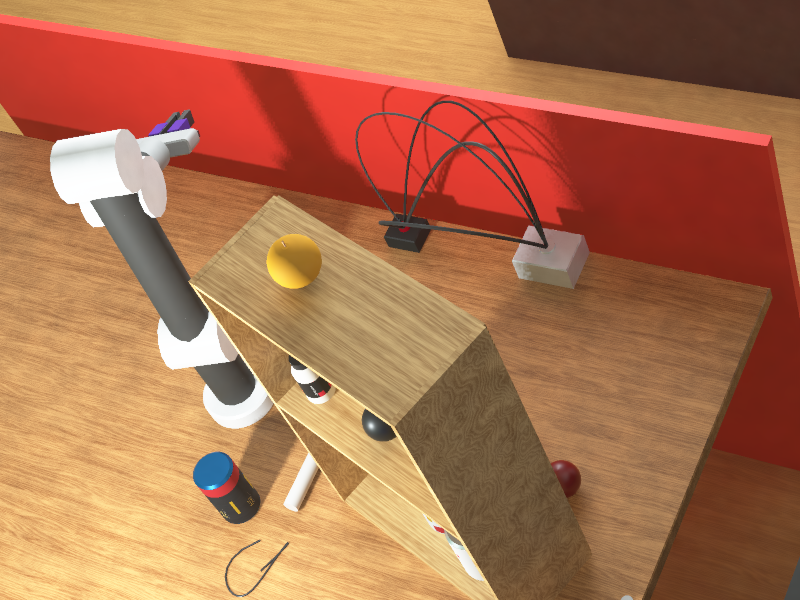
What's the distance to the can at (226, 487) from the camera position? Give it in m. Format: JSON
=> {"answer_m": 2.42}
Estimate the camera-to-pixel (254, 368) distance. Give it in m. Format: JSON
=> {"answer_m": 2.17}
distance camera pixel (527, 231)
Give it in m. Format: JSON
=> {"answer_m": 2.60}
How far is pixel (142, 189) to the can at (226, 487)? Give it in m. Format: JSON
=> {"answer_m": 0.48}
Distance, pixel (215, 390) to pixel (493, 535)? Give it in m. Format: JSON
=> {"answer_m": 0.67}
